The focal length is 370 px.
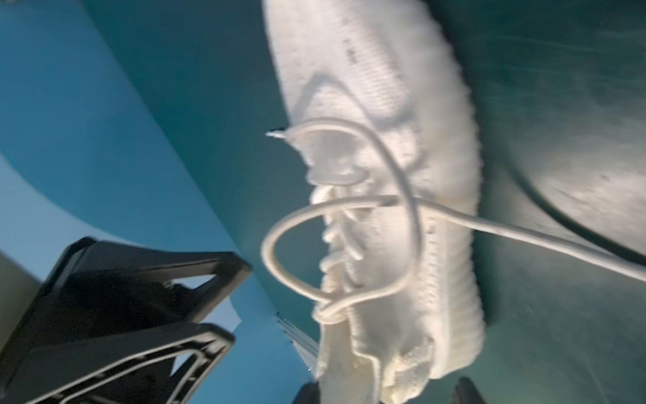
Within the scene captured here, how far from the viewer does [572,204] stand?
0.128 metres

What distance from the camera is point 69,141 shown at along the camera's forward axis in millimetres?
670

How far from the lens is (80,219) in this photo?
2.248 feet

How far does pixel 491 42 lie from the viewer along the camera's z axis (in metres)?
0.122

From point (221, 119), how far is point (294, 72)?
0.807 ft

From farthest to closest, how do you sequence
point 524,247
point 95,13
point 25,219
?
point 25,219 → point 95,13 → point 524,247

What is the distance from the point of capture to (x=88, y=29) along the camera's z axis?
25.93 inches

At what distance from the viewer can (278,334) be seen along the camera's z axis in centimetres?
86.4

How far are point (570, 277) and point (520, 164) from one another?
54mm

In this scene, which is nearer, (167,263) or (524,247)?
(524,247)

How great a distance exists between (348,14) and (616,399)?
0.684ft

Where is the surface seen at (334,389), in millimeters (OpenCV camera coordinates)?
(8, 90, 193)

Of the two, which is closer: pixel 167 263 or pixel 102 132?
pixel 167 263

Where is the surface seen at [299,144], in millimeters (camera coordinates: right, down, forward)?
(-10, -27, 185)

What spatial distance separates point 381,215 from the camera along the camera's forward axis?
0.165 meters

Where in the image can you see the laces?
[340, 213]

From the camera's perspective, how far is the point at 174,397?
7.06 inches

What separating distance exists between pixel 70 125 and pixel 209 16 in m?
0.493
